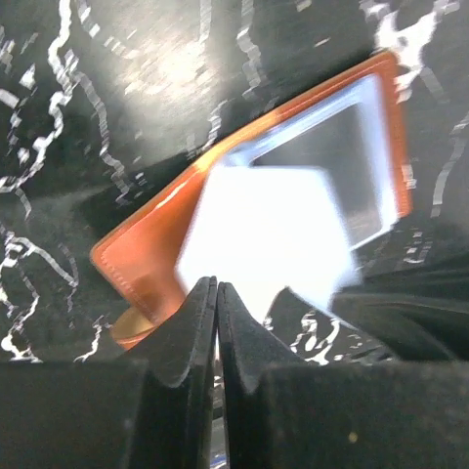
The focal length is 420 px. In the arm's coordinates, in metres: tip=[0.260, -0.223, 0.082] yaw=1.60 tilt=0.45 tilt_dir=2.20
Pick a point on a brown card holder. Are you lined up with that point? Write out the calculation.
Brown card holder: pixel (136, 253)
Where the gripper would land: (170, 209)
Error right in the image ≈ -0.018 m
Error up in the image ≈ -0.019 m
Image right, in the arm's axes = (cos(yaw), sin(yaw)) = (cos(1.60), sin(1.60)) = (-0.029, 1.000)
Image up, in the arm's axes = (-sin(yaw), cos(yaw)) = (-1.000, -0.029)
Move = error right * image right + error up * image up = -0.018 * (-0.029, 1.000) + (-0.019) * (-1.000, -0.029) = (0.020, -0.017) m
Goal = tip + move = (0.260, -0.223) + (0.020, -0.017) = (0.280, -0.240) m
Distance to move = sqrt(0.020^2 + (-0.017)^2) = 0.026 m
Lined up (within 0.02 m)? 0.026 >= 0.02, so no
